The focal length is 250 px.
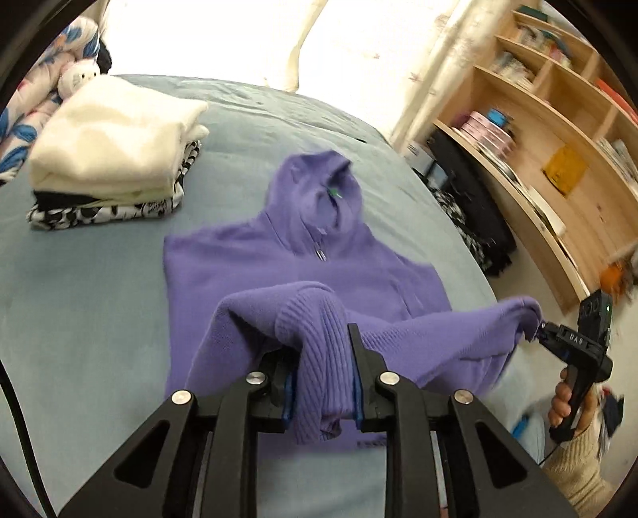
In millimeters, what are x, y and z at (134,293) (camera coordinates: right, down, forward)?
(-217, 28, 230)

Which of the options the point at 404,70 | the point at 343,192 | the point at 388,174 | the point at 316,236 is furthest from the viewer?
the point at 404,70

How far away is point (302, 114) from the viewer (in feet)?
2.657

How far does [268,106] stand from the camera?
2.424 ft

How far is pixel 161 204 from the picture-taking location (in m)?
0.296

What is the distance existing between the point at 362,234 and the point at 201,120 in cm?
51.5

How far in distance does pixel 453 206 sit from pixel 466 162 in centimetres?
26.8

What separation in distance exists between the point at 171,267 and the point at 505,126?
150.7 centimetres

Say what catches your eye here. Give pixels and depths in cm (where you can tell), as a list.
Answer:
- blue-grey bed (79, 287)
- purple zip hoodie (303, 255): 37.5 cm

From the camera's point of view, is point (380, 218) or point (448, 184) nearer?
point (380, 218)

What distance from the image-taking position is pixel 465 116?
103.7 centimetres

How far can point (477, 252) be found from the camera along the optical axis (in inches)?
37.74

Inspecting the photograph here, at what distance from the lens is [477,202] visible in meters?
0.953

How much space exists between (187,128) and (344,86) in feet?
3.605

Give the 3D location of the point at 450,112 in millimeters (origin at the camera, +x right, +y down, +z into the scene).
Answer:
(763, -914, 1047)

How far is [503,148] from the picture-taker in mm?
874

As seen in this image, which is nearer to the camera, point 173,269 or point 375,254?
point 173,269

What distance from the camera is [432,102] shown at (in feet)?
3.585
